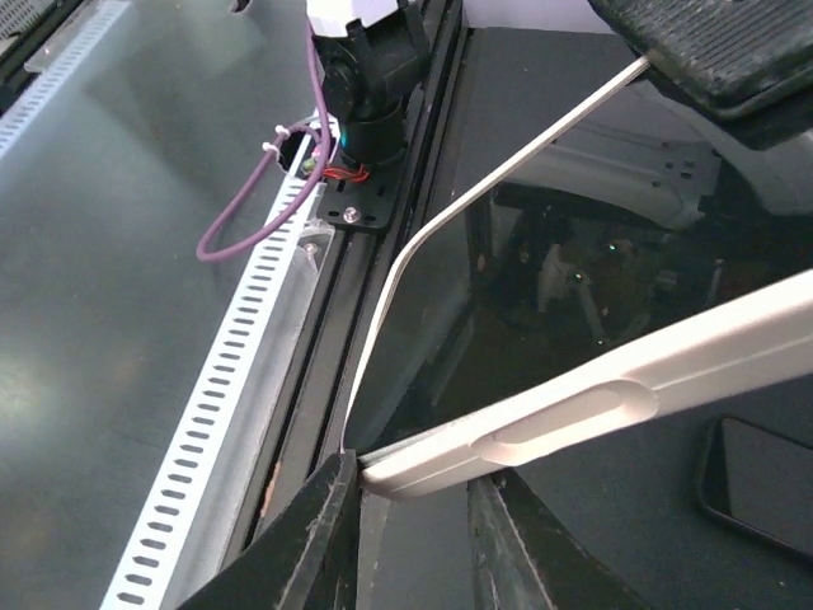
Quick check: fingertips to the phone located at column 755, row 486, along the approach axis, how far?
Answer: 17.2 cm
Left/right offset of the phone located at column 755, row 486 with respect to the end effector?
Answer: right by 22.7 cm
